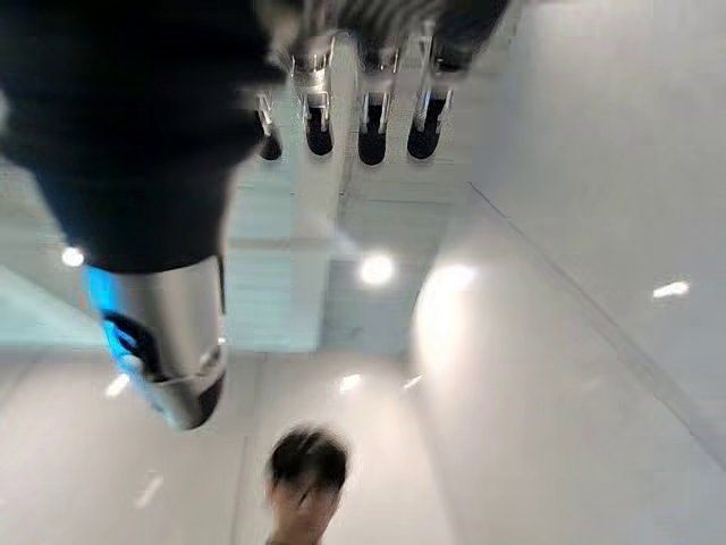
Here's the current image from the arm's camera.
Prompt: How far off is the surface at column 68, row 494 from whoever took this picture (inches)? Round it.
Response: Approx. 56 inches.

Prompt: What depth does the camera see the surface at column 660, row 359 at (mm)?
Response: Approx. 717 millimetres.

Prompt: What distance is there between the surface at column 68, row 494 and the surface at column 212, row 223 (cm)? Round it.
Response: Approx. 193 centimetres.

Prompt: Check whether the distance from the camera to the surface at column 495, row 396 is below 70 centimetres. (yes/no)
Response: No.

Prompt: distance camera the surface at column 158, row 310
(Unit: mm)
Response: Approx. 86 millimetres.

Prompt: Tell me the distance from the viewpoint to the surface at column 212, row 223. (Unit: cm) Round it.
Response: Approx. 8 centimetres.

